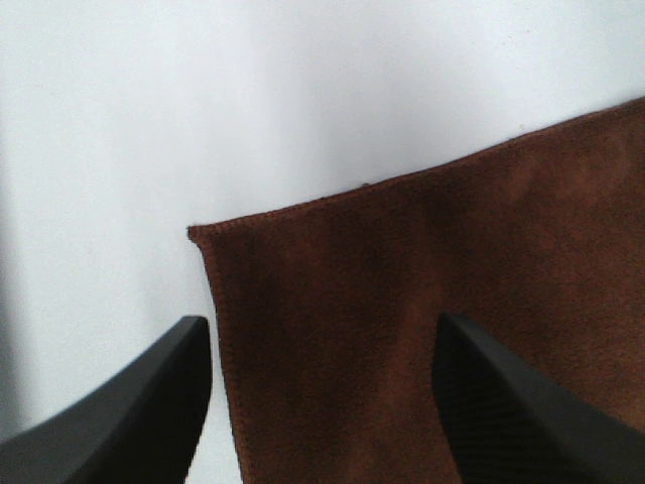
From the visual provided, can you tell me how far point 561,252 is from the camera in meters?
0.195

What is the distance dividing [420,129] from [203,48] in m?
0.098

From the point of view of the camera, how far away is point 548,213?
0.197 meters

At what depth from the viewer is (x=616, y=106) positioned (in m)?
0.203

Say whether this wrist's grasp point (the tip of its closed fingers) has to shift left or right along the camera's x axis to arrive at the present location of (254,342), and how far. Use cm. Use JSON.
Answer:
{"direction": "left", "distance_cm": 2.6}

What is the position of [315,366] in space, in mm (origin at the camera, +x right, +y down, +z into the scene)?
(-2, 56, 191)

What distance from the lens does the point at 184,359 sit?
9.9cm

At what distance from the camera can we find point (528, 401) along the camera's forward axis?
0.080 meters

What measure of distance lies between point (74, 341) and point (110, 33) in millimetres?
129

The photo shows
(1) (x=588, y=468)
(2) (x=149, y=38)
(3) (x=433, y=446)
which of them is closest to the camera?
(1) (x=588, y=468)

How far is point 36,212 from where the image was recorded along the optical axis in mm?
204

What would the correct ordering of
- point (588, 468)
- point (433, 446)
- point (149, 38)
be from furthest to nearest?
point (149, 38) > point (433, 446) > point (588, 468)

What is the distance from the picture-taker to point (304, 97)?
0.208 m

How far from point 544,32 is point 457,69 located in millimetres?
39

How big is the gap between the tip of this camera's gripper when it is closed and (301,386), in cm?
7.7

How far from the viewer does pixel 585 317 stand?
0.191m

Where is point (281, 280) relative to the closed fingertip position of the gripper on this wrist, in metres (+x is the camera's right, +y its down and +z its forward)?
(-0.015, -0.008, 0.076)

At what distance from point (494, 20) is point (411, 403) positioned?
15.9 centimetres

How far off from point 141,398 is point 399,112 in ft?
0.515

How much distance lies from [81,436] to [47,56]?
19.3 centimetres

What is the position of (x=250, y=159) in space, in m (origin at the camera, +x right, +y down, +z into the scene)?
(-0.029, -0.025, 0.205)

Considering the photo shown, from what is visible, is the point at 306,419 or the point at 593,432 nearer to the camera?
the point at 593,432

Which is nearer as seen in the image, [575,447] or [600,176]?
[575,447]

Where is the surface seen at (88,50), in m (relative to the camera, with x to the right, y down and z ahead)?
(-0.099, -0.072, 0.214)

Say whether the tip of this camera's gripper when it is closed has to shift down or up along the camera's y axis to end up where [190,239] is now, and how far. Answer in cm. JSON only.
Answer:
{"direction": "up", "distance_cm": 2.4}

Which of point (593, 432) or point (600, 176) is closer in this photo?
point (593, 432)

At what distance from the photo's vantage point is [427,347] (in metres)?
0.191
